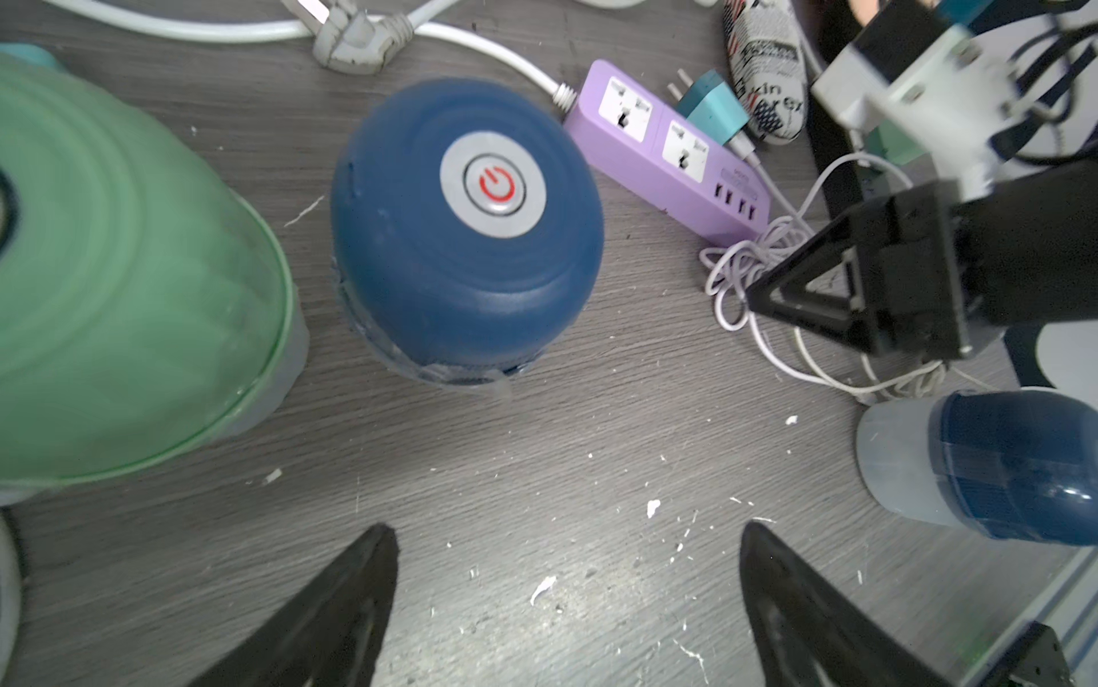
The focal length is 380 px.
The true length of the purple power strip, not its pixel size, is 15.2cm.
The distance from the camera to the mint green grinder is 8.2cm.
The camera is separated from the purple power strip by 24.3cm.
